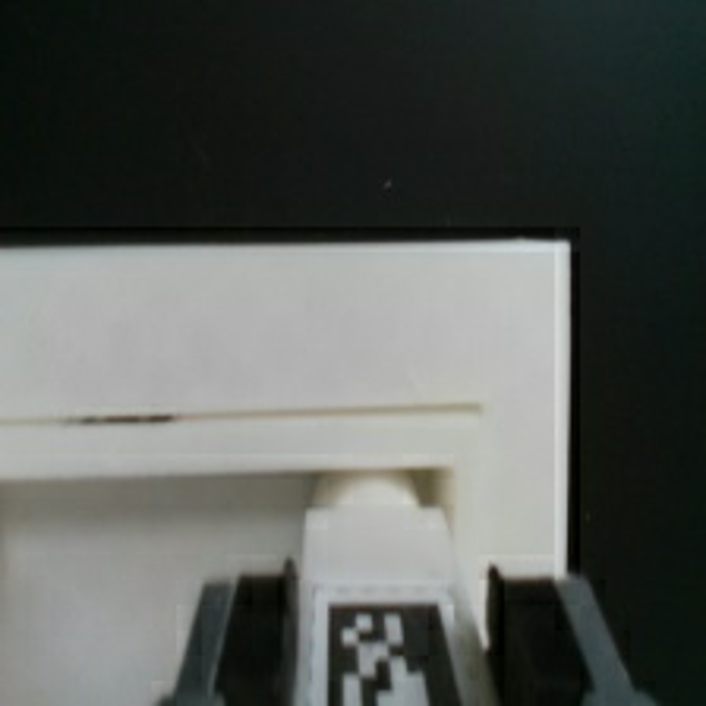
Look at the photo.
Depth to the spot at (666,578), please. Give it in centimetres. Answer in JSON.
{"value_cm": 15.3}
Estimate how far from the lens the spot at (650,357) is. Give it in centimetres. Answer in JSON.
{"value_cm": 14.8}
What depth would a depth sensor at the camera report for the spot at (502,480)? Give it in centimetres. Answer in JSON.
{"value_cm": 11.7}
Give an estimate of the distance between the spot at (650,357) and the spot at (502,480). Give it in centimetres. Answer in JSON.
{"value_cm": 6.3}
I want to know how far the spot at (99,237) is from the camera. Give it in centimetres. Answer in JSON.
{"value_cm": 13.4}
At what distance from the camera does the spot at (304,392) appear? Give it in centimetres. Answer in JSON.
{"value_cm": 11.2}
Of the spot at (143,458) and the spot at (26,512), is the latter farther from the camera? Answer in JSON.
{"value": true}
